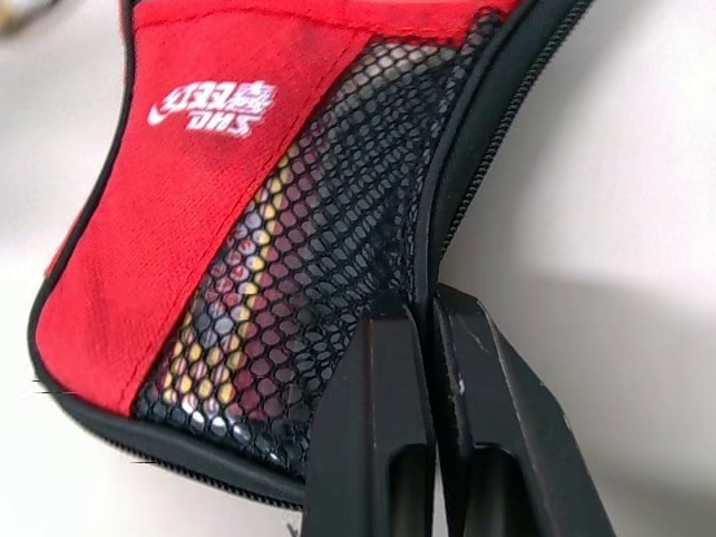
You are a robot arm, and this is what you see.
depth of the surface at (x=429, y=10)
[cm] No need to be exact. 12 cm
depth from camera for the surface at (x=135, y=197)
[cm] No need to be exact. 13 cm
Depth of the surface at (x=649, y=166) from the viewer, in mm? 113 mm
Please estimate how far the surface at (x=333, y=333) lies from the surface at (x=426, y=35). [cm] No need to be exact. 7 cm
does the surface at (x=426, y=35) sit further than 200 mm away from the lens no
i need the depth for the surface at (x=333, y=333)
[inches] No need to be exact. 4 in
